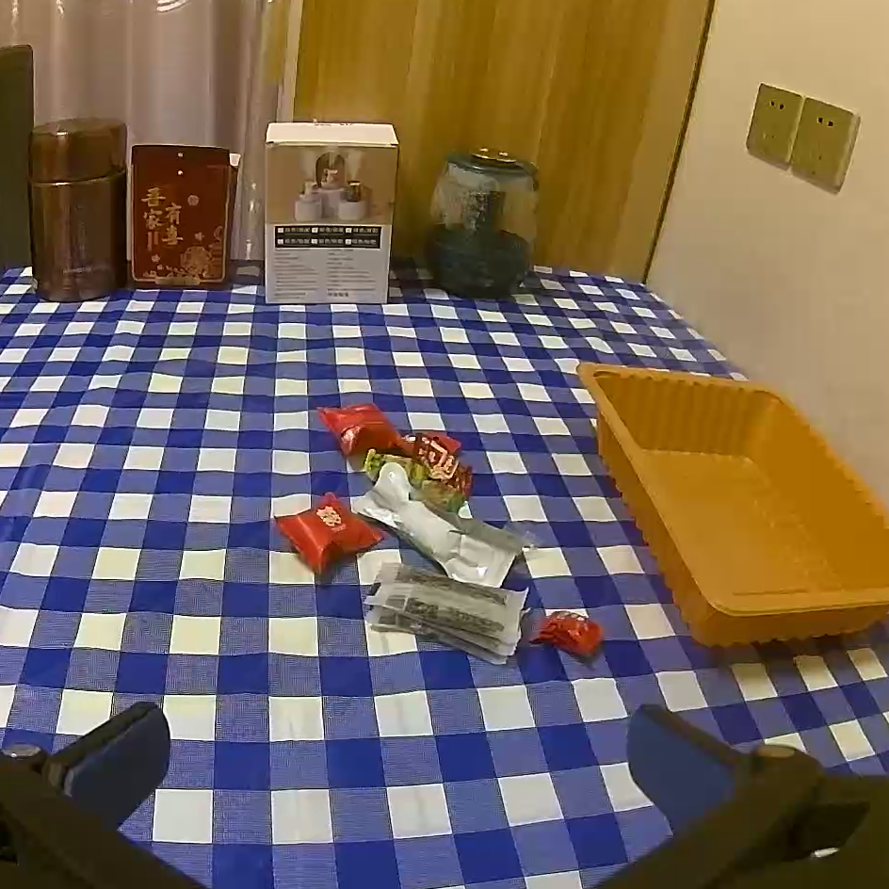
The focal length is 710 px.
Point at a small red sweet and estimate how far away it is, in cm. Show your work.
Pixel: (570, 633)
Edges: (544, 623), (600, 643)
Size in the image = sqrt((600 - 544)**2 + (643 - 623)**2) = 59 px
Actual size ~ 3.4 cm
Distance = focal length * actual size / size in the image = 710 * 3.4 / 59 = 40.9 cm
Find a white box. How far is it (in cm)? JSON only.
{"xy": [331, 214], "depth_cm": 66.2}
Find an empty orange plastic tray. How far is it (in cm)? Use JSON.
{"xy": [758, 509], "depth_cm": 52.9}
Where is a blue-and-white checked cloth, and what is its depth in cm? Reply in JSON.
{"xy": [137, 509], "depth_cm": 44.9}
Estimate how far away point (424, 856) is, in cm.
29.5
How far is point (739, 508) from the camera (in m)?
0.526
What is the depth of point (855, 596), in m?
0.362
